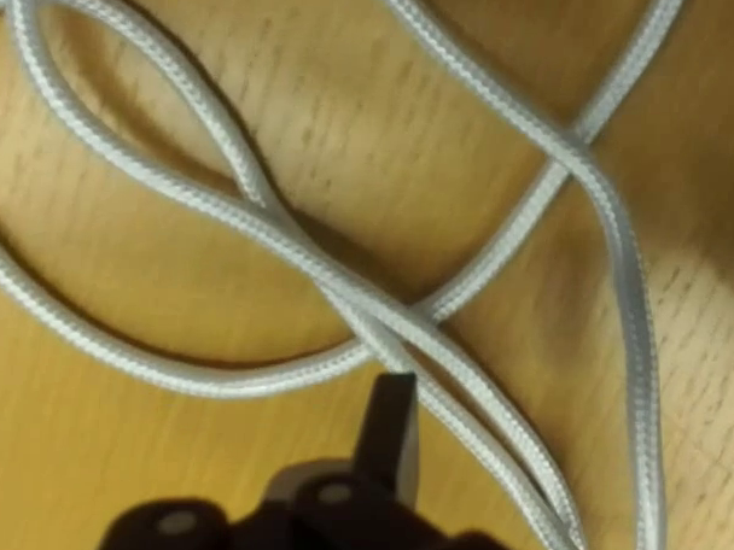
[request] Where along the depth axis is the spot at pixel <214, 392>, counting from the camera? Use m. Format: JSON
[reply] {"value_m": 0.22}
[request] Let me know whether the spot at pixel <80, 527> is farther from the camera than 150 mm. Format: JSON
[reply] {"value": true}
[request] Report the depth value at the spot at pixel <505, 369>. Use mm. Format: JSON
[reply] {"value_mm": 210}
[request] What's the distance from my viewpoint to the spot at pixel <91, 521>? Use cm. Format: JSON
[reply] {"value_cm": 23}
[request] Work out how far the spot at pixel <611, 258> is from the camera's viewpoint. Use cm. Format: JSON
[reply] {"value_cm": 19}
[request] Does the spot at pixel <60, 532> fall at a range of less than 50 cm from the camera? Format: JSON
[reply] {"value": true}
